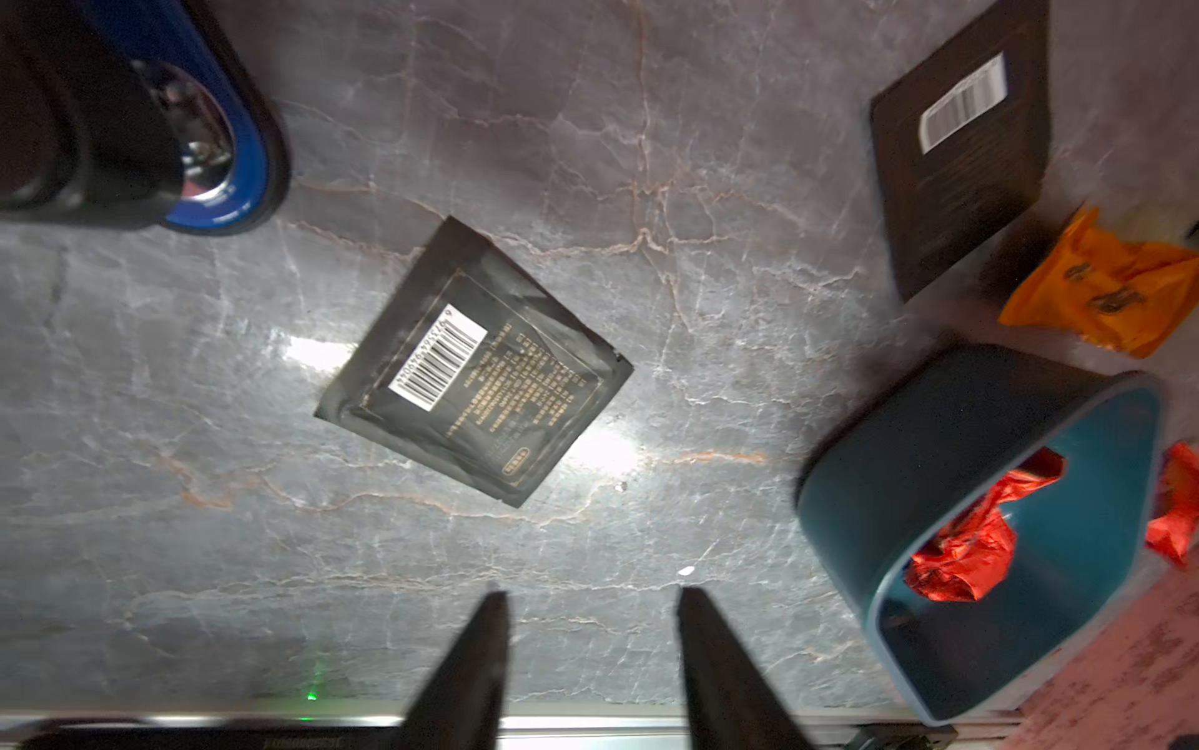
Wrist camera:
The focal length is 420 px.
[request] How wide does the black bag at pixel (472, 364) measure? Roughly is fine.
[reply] approx. 9 cm
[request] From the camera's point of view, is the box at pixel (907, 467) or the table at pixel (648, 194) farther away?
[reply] the box
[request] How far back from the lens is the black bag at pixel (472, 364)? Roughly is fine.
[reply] approx. 16 cm
